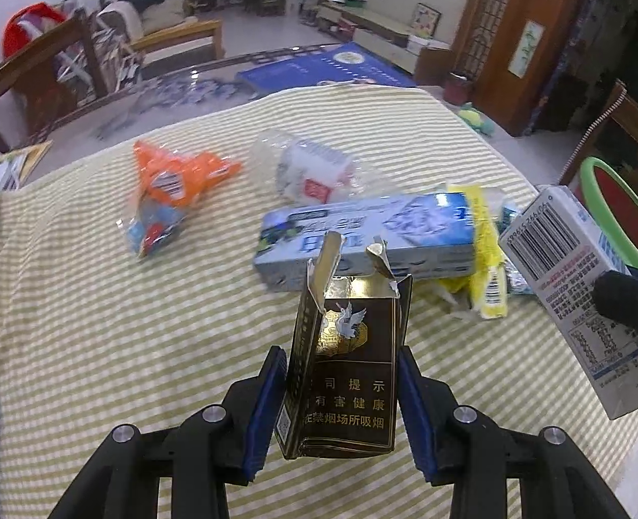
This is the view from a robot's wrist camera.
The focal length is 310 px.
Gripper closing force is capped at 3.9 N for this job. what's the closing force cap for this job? The closing force is capped at 3.9 N.
The striped tablecloth located at (86, 323) closer than the blue book located at (330, 68)? Yes
Which is farther from the spot the photo was taken from, the orange wrapper located at (172, 180) or the torn dark brown cigarette pack located at (347, 374)? orange wrapper
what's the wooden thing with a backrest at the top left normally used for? Sitting on
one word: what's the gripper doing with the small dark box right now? Gripping
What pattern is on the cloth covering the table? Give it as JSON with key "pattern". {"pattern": "striped"}
